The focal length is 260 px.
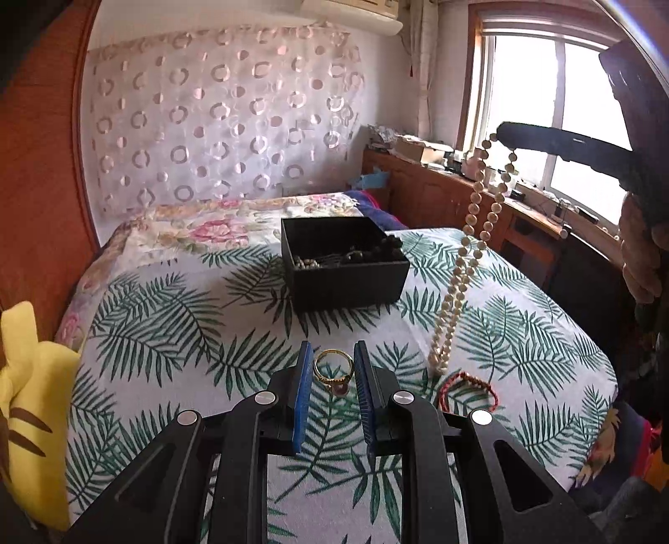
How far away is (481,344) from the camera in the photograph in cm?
25.3

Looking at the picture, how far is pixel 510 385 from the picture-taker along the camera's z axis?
20.7 centimetres

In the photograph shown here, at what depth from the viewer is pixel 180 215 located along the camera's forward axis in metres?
1.119

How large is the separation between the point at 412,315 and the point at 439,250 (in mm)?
199

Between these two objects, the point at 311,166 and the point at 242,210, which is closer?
the point at 242,210

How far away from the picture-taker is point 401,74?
1752 millimetres

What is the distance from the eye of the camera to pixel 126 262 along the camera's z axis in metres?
0.705

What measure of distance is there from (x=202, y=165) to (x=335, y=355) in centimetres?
199.1

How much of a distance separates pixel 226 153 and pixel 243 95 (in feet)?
1.605

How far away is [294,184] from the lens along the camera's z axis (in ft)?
6.787

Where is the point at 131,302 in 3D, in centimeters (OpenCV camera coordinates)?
(-25.7, 2.2, 25.1)

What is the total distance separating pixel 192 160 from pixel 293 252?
1.836 meters

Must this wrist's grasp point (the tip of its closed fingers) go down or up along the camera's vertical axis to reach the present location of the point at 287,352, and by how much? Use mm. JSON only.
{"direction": "down", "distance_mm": 28}

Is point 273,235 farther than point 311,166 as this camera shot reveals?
No

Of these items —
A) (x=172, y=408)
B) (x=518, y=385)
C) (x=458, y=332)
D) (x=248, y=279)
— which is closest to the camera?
(x=172, y=408)

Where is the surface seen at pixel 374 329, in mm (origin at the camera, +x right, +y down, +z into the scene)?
(42, 47, 263)

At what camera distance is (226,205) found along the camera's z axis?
48.96 inches

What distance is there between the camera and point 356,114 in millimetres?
1879

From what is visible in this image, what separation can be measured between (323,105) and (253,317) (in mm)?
2096

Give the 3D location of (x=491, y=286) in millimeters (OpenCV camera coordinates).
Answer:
(248, 2, 352)

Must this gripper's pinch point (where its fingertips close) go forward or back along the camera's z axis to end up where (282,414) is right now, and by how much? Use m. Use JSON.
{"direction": "back", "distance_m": 0.057}

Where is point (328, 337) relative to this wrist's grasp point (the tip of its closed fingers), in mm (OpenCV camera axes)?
(-5, 17, 119)

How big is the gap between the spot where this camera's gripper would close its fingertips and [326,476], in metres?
0.098

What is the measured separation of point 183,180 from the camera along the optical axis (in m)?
1.627

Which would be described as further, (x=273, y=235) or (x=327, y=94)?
(x=327, y=94)

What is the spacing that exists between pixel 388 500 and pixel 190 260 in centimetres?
37.2

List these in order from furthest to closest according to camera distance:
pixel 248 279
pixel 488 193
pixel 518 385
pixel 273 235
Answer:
pixel 488 193
pixel 273 235
pixel 248 279
pixel 518 385
